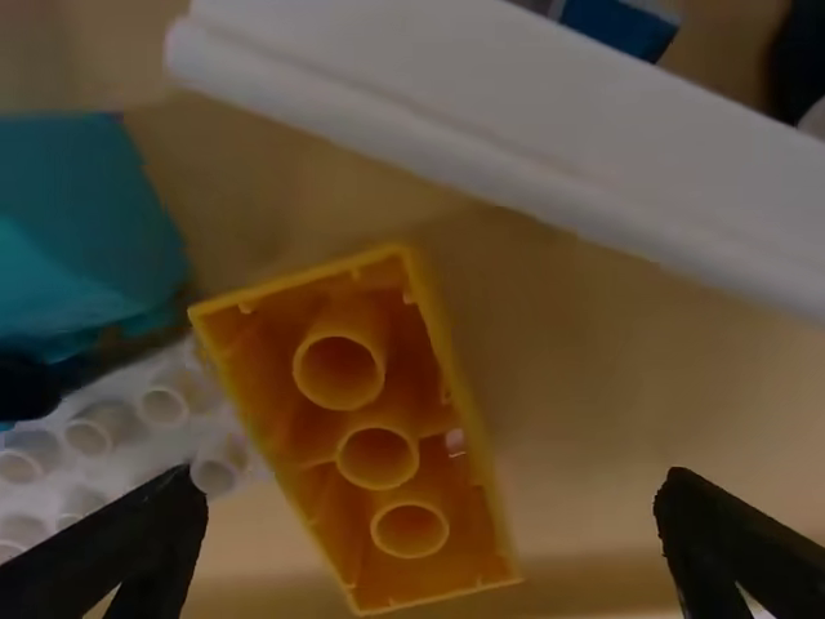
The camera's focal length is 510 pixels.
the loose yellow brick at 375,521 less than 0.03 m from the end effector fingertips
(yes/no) yes
